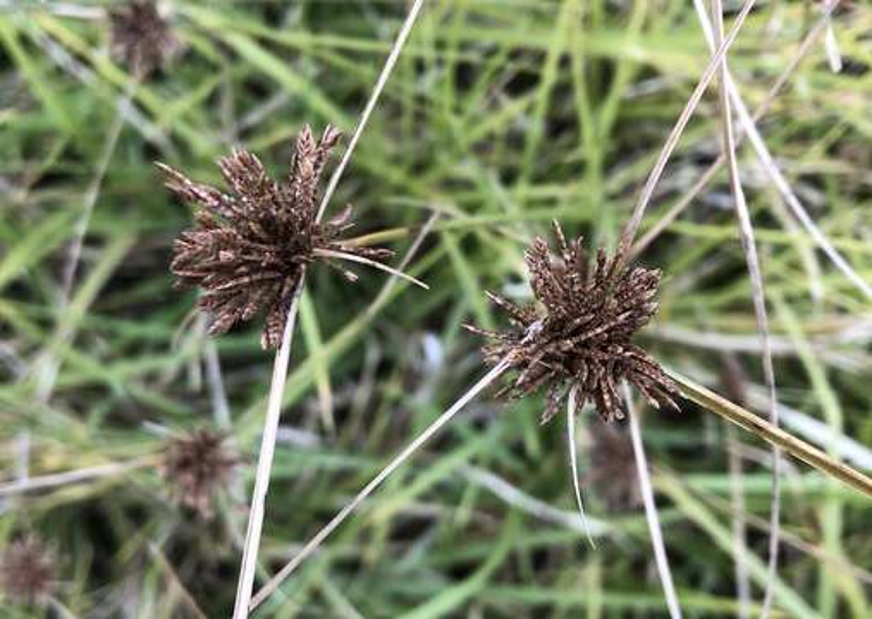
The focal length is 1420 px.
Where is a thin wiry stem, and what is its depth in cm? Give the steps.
Location: (375, 482)
Edge pixels: (251, 606), (509, 358)
Apparent size = sqrt((509 - 251)^2 + (606 - 358)^2) = 358 px
Physical size: about 4.0 cm
Depth = focal length * physical size / apparent size = 1420 * 4.0 / 358 = 15.9 cm
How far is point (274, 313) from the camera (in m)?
0.160
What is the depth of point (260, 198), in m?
0.159
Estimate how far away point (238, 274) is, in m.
0.160
